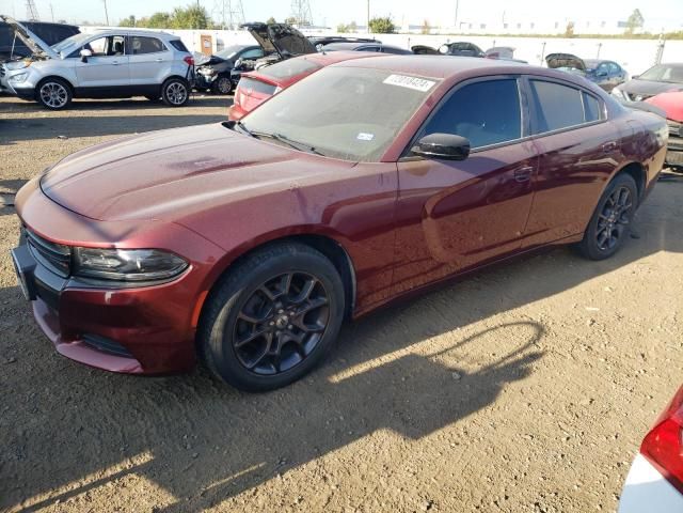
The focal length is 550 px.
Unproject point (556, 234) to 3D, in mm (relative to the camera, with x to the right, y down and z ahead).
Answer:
(1600, -163, 4094)

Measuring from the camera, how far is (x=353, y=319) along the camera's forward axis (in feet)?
10.1

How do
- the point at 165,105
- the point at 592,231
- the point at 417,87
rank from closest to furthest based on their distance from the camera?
the point at 417,87 → the point at 592,231 → the point at 165,105

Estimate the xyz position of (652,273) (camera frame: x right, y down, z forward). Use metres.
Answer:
(2.55, 0.14, 4.51)

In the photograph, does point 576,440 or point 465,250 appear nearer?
point 576,440

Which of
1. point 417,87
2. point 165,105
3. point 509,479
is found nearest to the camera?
point 509,479

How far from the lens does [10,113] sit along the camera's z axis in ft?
35.6

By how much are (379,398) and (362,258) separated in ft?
2.37

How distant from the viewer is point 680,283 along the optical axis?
4.32m

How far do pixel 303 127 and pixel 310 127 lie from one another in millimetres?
47

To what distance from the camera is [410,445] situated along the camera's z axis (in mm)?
2514

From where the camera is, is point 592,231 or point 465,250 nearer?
point 465,250

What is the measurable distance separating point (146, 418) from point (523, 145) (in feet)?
9.07

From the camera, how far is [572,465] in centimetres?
245

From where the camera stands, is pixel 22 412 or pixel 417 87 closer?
pixel 22 412

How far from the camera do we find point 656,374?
3143mm

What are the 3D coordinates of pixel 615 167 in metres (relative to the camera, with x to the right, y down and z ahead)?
(2.14, -0.70, 4.30)

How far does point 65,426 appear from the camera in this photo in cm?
250

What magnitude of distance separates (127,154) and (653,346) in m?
3.38

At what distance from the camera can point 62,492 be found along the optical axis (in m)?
2.18

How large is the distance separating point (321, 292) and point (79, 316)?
1.13 m

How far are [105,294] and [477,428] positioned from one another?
1804mm

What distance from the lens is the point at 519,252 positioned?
12.6 ft
